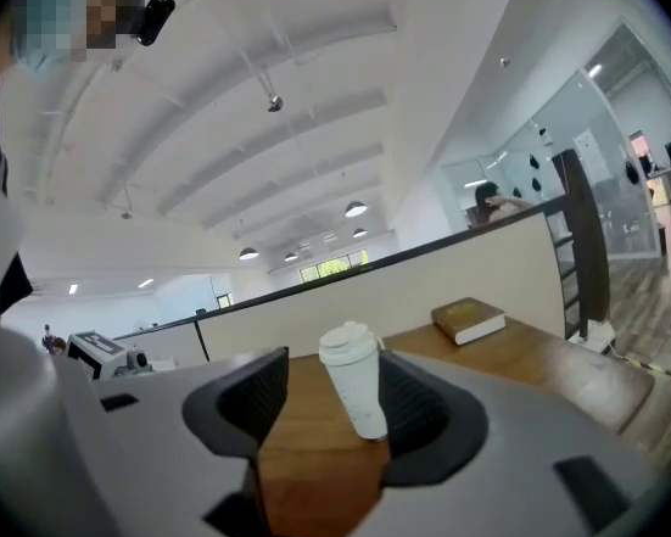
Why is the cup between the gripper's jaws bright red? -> The cup between the jaws is white, not red.
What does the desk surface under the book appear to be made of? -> Wood or wood-look laminate
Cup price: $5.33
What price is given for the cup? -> $5.33
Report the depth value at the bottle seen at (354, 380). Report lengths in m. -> The distance between the camera and the bottle seen at (354, 380) comes out to 0.23m.
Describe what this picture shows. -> A gripper with two dark jaws is positioned around a white lidded cup on a wooden desk, with a brown book nearby and a bright office with a white ceiling and glass partitions behind.
